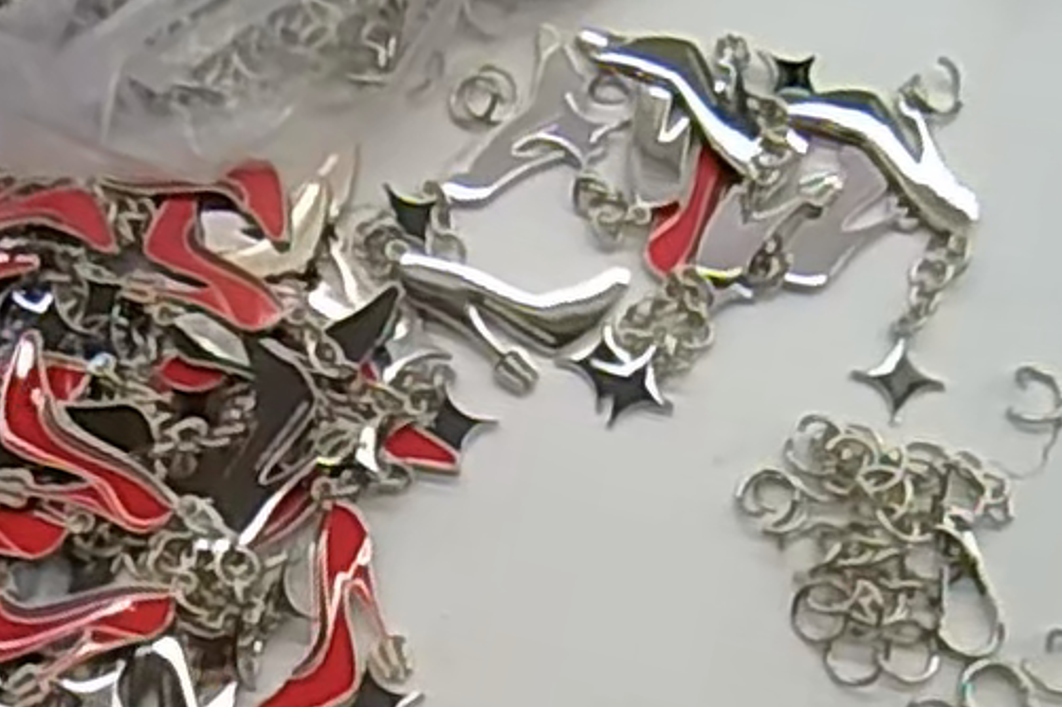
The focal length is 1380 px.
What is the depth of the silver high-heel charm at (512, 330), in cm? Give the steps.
Edges: (392, 268), (629, 289)
Real size ≈ 5.0 cm
Apparent size = sqrt((629 - 392)^2 + (289 - 268)^2) = 238 px
Distance = focal length * real size / apparent size = 1380 * 5.0 / 238 = 29.0 cm
